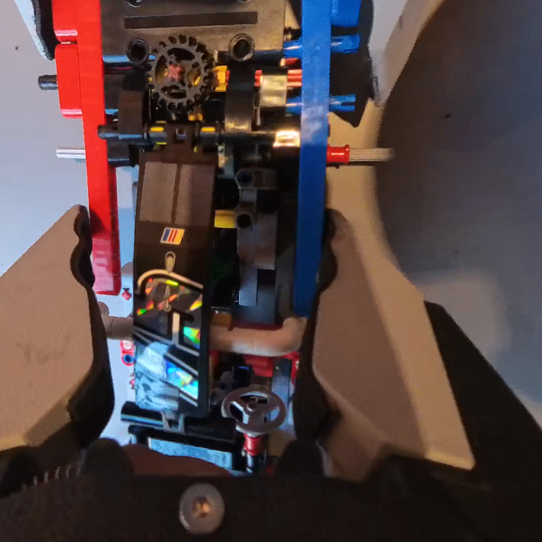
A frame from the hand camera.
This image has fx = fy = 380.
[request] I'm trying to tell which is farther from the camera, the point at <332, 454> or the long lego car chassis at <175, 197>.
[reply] the long lego car chassis at <175, 197>
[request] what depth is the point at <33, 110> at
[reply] about 15.9cm
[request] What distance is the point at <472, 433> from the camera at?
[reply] about 7.1cm
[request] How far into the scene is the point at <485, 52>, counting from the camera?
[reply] about 14.8cm
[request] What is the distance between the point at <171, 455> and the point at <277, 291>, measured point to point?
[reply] about 7.6cm
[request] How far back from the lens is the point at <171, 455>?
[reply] about 14.7cm
